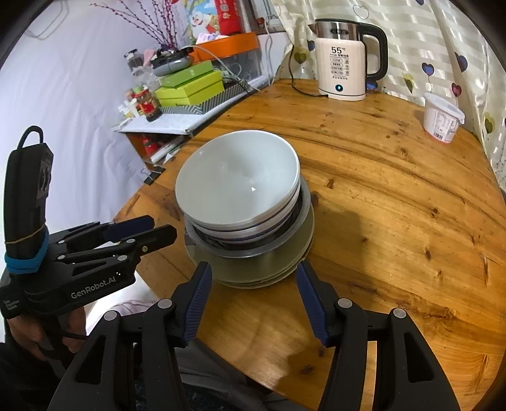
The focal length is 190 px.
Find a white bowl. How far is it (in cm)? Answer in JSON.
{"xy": [241, 177], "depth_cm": 21.0}
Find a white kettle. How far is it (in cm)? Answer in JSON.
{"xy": [341, 86], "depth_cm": 38.9}
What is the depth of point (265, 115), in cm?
42.5
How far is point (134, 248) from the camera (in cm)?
12.5
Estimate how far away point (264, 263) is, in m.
0.180
